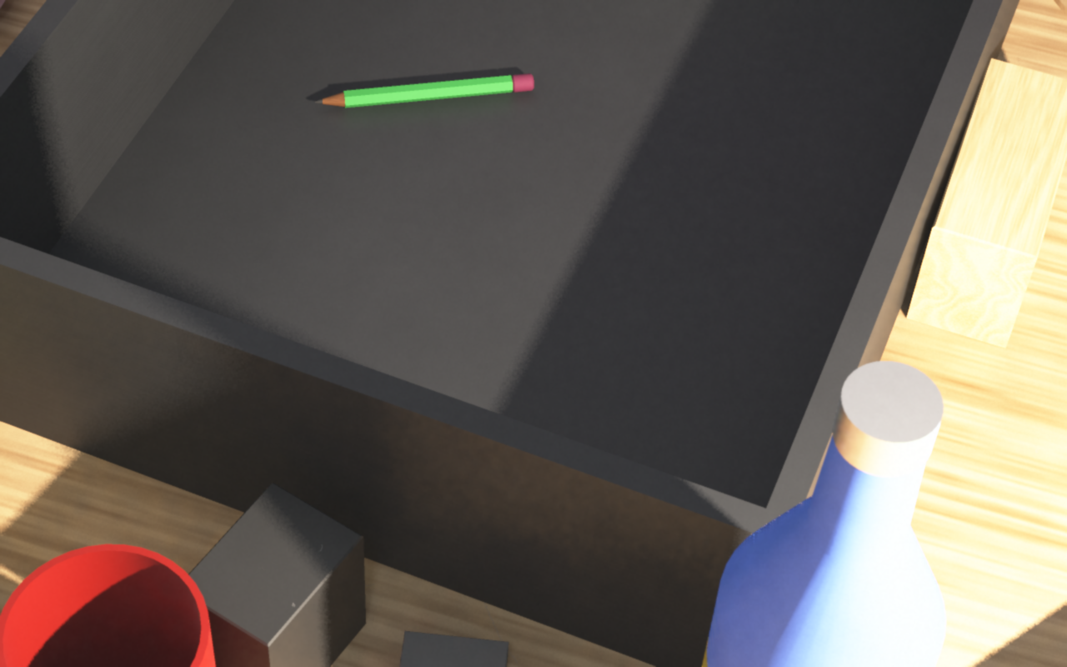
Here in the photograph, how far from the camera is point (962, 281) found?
1007 mm

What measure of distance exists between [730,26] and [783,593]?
1.747 ft

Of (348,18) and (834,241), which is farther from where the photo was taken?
(348,18)

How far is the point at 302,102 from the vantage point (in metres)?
1.107

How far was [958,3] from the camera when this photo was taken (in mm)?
1176

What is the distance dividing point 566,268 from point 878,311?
205 millimetres

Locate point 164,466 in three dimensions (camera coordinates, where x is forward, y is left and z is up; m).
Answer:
(0.950, 0.163, -0.059)

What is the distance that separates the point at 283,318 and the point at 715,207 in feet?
0.734

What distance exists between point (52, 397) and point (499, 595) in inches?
8.45

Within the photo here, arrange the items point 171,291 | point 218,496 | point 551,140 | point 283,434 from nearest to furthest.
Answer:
point 283,434 < point 218,496 < point 171,291 < point 551,140

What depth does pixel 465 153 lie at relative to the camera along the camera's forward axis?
1090mm

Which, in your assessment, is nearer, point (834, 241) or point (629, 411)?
point (629, 411)

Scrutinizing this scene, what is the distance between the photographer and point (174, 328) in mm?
866

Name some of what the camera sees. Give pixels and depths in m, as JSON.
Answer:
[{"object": "block", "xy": [994, 206], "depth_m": 0.997}]

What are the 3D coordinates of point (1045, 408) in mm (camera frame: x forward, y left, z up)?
(1010, -240, -35)

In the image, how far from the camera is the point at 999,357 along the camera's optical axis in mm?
1028

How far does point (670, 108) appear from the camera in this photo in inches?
43.96

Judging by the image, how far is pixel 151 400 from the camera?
91.4cm
